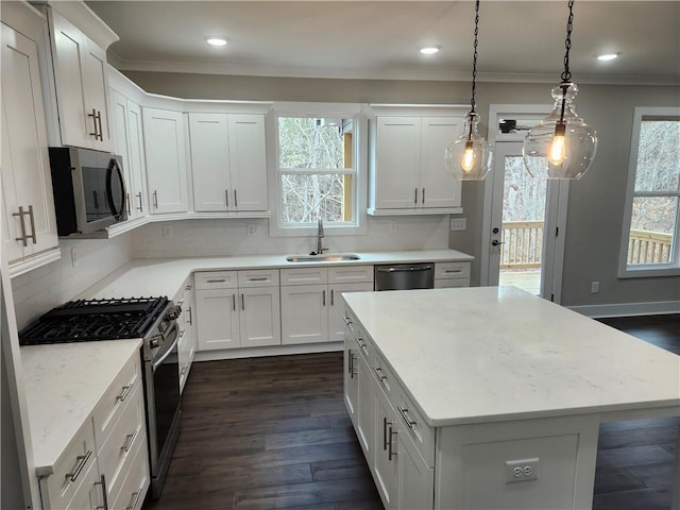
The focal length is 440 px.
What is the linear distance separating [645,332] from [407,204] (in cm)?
294

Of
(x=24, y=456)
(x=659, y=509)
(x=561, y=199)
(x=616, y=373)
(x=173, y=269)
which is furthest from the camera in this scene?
(x=561, y=199)

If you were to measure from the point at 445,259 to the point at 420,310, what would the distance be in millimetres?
1836

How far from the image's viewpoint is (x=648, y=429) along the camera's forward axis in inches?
113

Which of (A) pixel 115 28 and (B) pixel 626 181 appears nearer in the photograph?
(A) pixel 115 28

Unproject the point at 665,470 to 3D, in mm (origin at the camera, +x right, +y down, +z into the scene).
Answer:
(1847, 1221, 2473)

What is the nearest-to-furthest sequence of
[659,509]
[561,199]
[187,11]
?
[659,509], [187,11], [561,199]

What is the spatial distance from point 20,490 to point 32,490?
4 centimetres

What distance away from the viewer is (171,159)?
3787 millimetres

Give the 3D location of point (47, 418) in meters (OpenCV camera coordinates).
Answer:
(-0.95, 0.53, 1.42)

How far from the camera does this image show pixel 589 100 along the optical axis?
4777mm

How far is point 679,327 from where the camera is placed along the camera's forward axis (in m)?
4.82

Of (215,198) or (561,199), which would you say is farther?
(561,199)

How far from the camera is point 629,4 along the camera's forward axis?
2.71 m

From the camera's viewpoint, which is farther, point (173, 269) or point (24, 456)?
point (173, 269)

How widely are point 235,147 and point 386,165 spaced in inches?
56.3

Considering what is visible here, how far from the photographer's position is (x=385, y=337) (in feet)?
6.71

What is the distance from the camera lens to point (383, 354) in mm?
1874

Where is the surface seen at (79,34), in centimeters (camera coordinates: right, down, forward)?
(-128, -108, 214)

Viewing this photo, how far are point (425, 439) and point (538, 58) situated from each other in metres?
3.75

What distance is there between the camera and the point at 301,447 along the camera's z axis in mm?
2689

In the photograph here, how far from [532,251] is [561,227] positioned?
1.34 feet

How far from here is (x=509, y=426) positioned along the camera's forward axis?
4.63ft
